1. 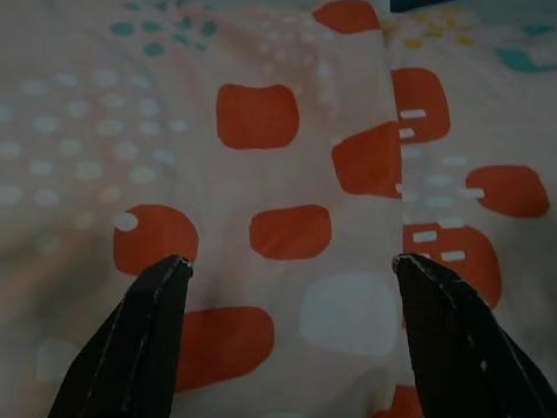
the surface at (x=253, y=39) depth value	0.348 m.
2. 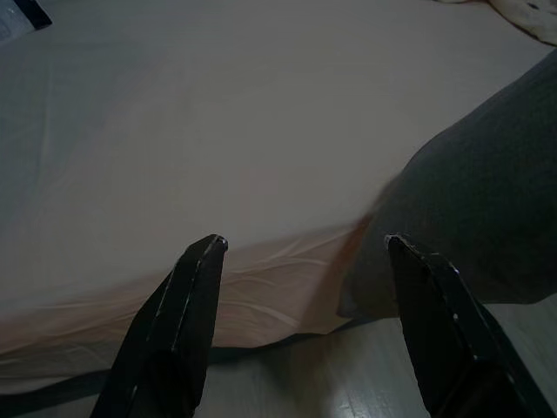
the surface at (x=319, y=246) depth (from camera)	0.444 m.
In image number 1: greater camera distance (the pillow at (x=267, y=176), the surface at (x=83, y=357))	The pillow at (x=267, y=176).
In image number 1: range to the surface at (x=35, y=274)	0.240 m.
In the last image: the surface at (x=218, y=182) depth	0.484 m.
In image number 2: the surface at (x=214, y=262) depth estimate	0.101 m.
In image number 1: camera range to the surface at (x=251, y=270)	0.257 m.
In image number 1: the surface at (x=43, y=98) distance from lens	0.279 m.
